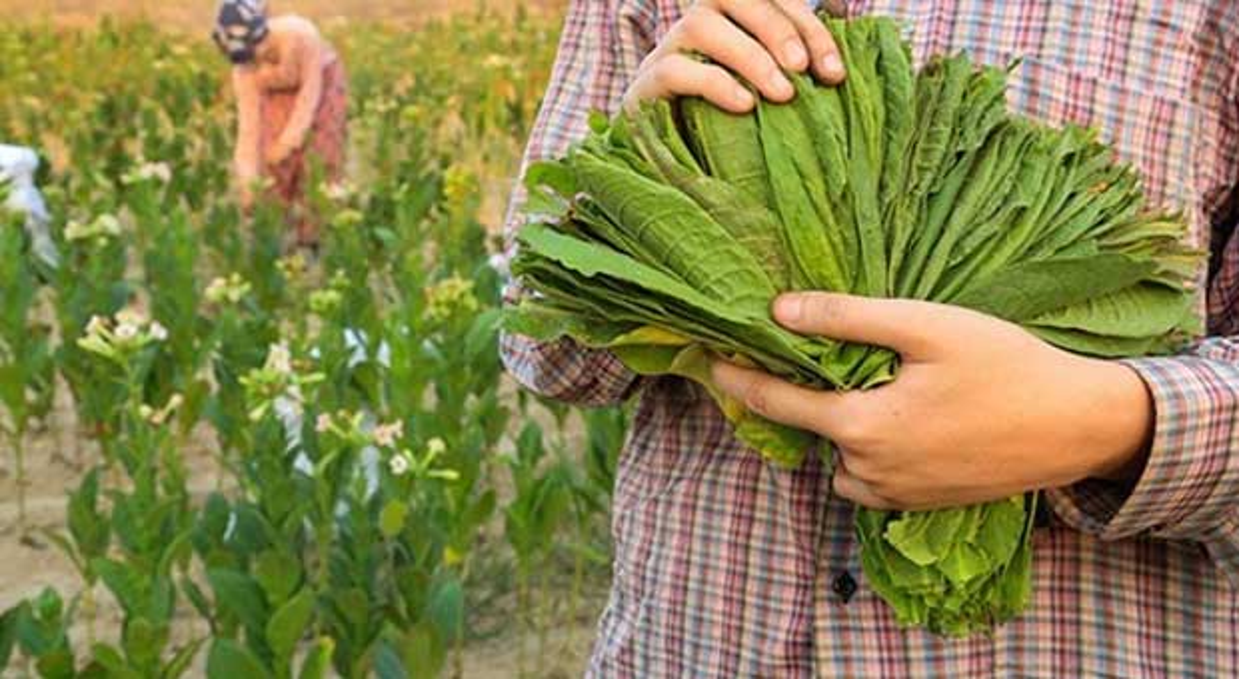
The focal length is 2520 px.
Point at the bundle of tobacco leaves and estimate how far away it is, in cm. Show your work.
Location: (856, 228)
Edges: (532, 192), (1192, 330)
Span in the image = √((1192 - 532)² + (330 - 192)²) = 674 px
Real span ≈ 28.0 cm
Depth = focal length × real span / span in the image = 2520 × 28.0 / 674 = 104.7 cm
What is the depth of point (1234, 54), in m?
1.133
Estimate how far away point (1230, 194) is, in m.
1.154
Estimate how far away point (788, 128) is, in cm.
105.1
